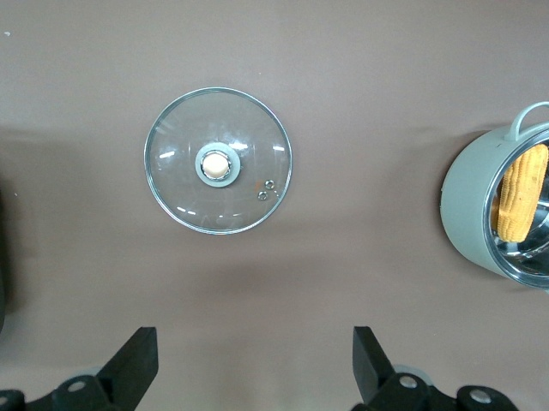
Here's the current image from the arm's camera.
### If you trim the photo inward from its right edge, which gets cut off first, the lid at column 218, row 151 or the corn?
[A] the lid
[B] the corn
[B] the corn

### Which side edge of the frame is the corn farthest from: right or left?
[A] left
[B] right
[A] left

